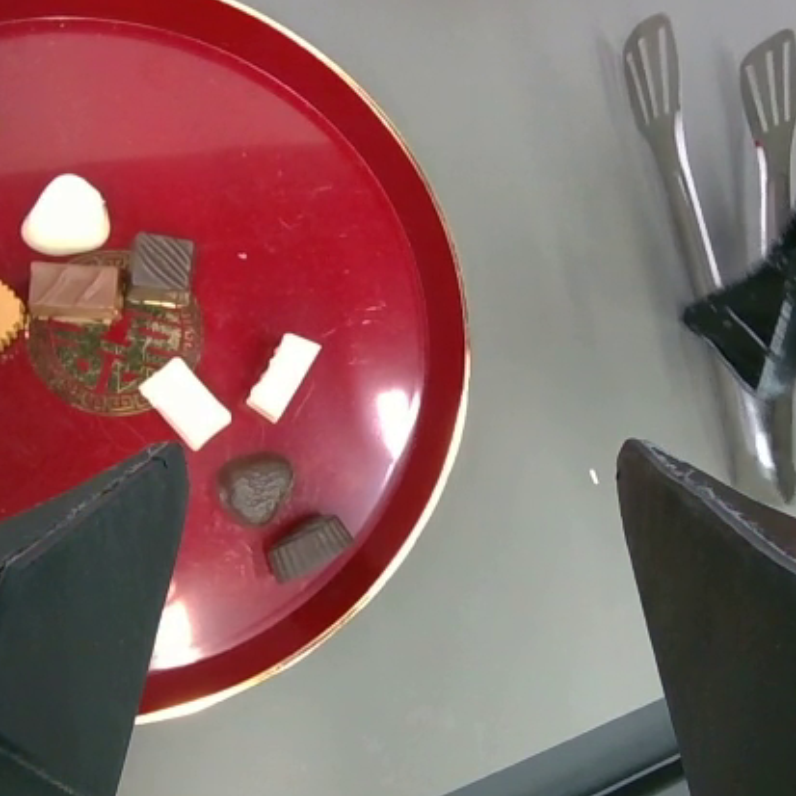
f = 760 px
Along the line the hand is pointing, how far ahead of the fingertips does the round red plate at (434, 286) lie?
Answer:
175 mm
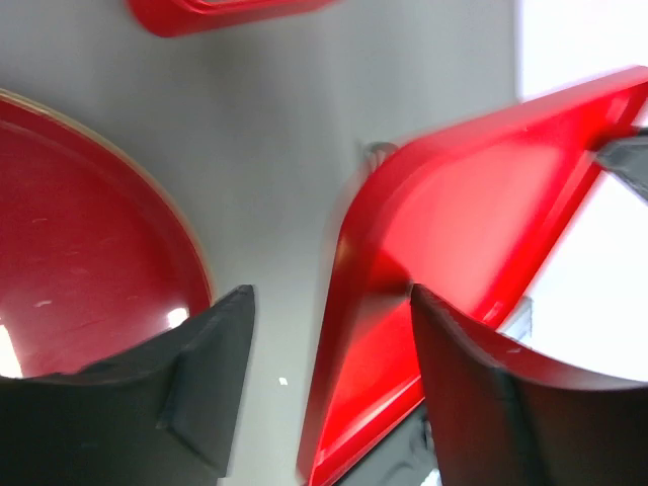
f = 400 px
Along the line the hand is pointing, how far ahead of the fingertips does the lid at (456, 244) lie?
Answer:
29 mm
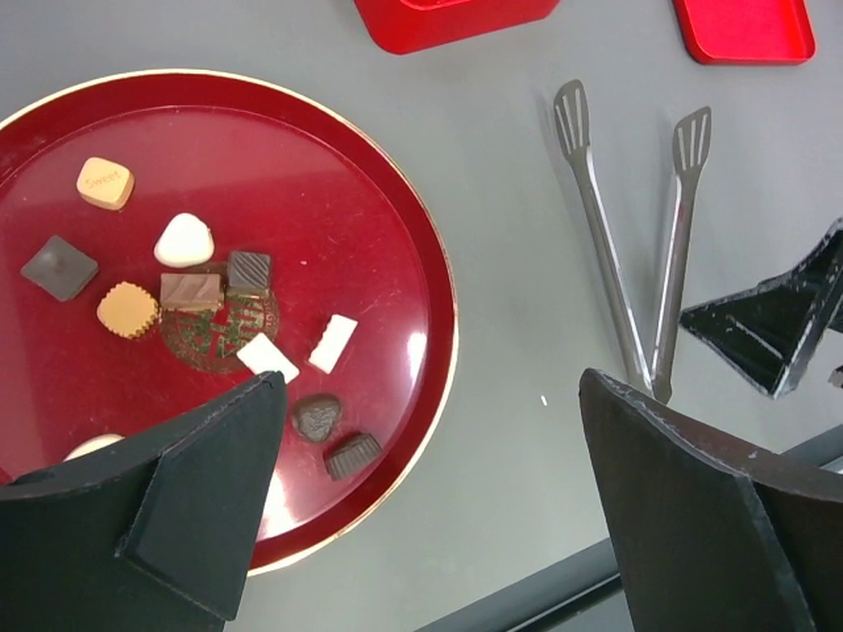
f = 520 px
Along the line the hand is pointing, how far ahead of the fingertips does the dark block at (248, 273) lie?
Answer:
141 mm
